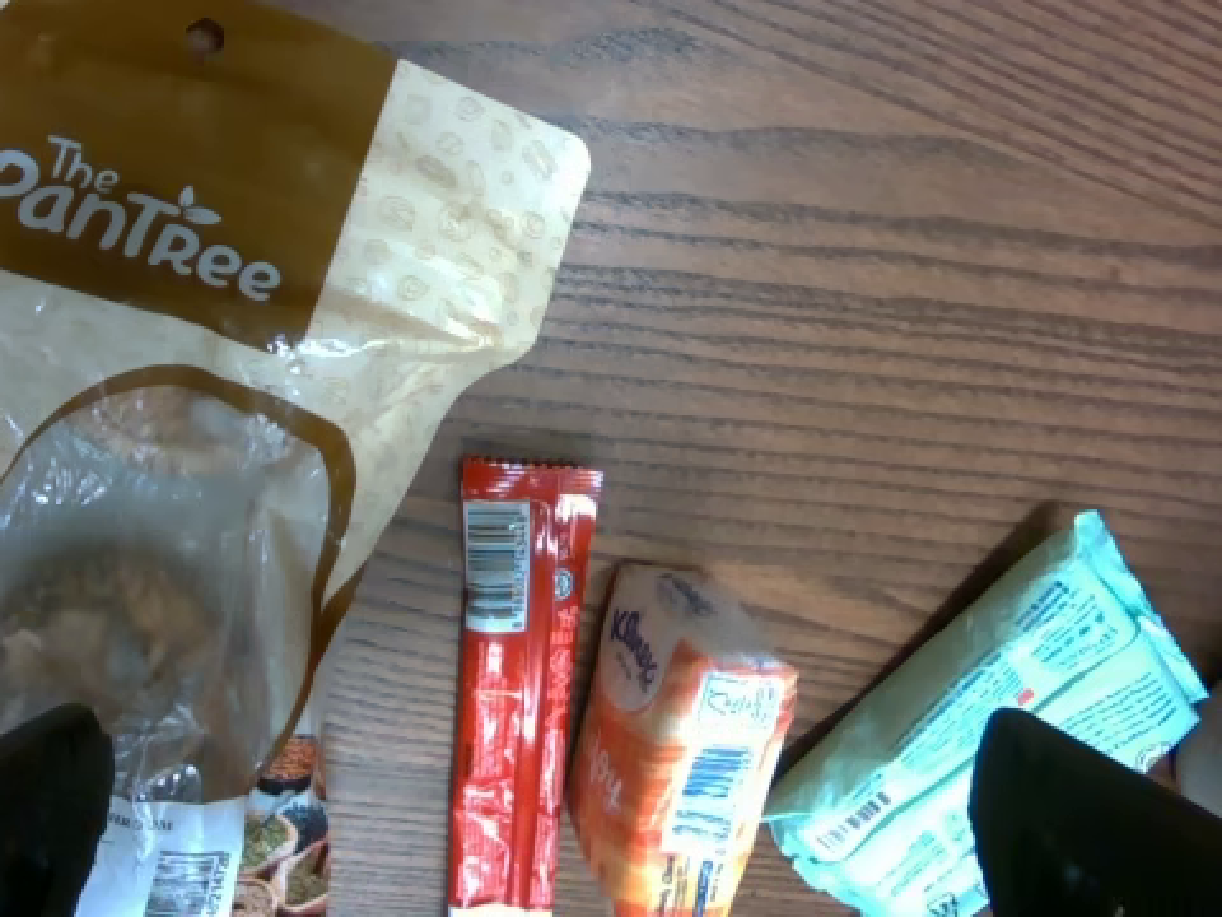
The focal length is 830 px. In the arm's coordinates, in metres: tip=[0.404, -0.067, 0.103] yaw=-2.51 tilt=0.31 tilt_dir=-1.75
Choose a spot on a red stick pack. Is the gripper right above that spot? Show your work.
Red stick pack: pixel (525, 500)
Spot straight below the gripper: (422, 492)
Error right in the picture ≈ 0.024 m
Error up in the picture ≈ -0.001 m
Picture right, in the arm's axes = (cos(yaw), sin(yaw)) = (cos(-2.51), sin(-2.51)) = (-0.807, -0.590)
Picture up, in the arm's axes = (-sin(yaw), cos(yaw)) = (0.590, -0.807)
Move = error right × picture right + error up × picture up = 0.024 × (-0.807, -0.590) + (-0.001) × (0.590, -0.807) = (-0.020, -0.013) m
New position = tip + move = (0.404, -0.067) + (-0.020, -0.013) = (0.384, -0.080) m
Distance to move = √((-0.020)² + (-0.013)²) = 0.024 m
Lined up (within 0.02 m)? 0.024 ≥ 0.02, so no
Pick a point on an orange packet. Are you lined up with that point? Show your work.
Orange packet: pixel (691, 704)
Spot straight below the gripper: (422, 492)
Error right in the picture ≈ 0.049 m
Error up in the picture ≈ -0.035 m
Picture right, in the arm's axes = (cos(yaw), sin(yaw)) = (cos(-2.51), sin(-2.51)) = (-0.807, -0.590)
Picture up, in the arm's axes = (-sin(yaw), cos(yaw)) = (0.590, -0.807)
Move = error right × picture right + error up × picture up = 0.049 × (-0.807, -0.590) + (-0.035) × (0.590, -0.807) = (-0.060, -0.001) m
New position = tip + move = (0.404, -0.067) + (-0.060, -0.001) = (0.344, -0.068) m
Distance to move = √((-0.060)² + (-0.001)²) = 0.060 m
Lined up (within 0.02 m)? 0.060 ≥ 0.02, so no
